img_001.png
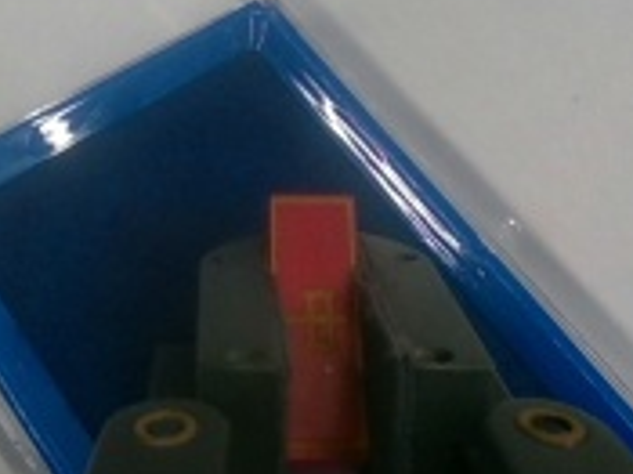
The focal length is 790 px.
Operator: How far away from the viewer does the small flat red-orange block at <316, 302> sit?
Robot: 95 mm.
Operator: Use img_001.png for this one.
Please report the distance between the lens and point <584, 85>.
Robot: 185 mm.
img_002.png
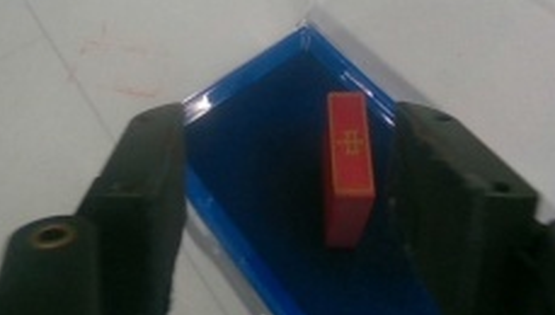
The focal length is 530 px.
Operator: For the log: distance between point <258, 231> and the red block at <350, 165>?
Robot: 46 mm.
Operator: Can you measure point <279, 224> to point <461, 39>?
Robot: 120 mm.
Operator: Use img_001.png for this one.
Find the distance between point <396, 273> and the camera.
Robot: 96 mm.
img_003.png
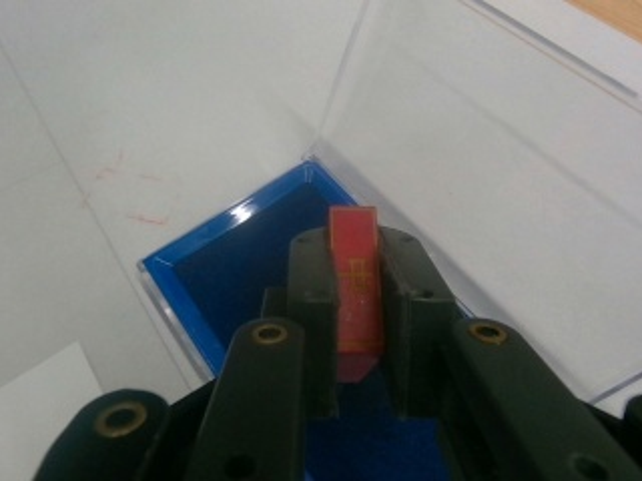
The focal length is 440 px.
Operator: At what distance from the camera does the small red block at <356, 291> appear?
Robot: 93 mm.
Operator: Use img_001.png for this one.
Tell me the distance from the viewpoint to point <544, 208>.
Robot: 169 mm.
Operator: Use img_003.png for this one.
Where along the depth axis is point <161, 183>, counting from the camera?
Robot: 204 mm.
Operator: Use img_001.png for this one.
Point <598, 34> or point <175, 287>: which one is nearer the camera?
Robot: Point <175, 287>.
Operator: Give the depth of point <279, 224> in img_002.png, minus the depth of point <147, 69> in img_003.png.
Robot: -65 mm.
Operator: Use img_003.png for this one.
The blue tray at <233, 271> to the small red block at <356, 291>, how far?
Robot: 81 mm.
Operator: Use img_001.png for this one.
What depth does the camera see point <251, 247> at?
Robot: 116 mm.
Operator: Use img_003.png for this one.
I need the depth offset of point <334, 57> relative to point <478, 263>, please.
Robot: 64 mm.
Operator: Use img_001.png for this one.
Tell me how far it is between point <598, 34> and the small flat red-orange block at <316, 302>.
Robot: 129 mm.
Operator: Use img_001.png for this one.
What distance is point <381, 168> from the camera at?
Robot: 146 mm.
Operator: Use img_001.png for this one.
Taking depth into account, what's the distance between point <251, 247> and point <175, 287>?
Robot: 21 mm.
